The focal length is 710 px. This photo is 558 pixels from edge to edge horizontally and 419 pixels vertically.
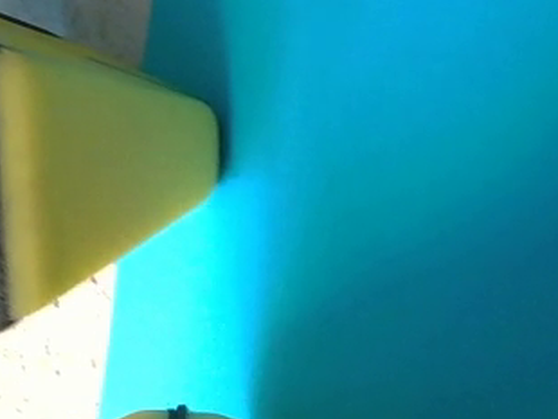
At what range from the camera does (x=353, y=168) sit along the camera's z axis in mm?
99

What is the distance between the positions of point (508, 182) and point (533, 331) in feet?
0.060

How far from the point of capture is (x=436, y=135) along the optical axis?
0.090 m

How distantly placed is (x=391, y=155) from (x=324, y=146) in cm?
1.0

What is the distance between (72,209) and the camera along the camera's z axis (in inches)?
3.45

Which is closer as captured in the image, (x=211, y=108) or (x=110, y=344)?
(x=211, y=108)

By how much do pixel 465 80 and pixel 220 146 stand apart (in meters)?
0.042

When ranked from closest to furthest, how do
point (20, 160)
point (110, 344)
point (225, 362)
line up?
point (20, 160)
point (225, 362)
point (110, 344)

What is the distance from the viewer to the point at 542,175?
83 mm

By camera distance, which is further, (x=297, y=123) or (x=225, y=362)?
(x=225, y=362)

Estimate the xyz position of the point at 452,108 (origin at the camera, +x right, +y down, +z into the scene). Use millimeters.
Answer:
(20, -12, 87)

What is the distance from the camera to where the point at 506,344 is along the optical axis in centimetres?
9.2

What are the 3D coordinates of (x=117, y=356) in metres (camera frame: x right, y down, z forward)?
(-0.035, 0.032, 0.151)

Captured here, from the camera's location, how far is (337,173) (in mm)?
101

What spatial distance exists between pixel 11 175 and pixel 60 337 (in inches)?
3.81

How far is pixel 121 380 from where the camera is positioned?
153 millimetres

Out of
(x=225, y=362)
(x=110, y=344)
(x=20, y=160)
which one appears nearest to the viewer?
(x=20, y=160)

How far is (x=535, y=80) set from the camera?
0.264 ft

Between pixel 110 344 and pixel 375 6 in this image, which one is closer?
pixel 375 6

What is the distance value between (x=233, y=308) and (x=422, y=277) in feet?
0.124

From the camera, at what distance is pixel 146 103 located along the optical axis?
95mm

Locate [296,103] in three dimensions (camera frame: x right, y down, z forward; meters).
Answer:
(0.002, -0.015, 0.102)
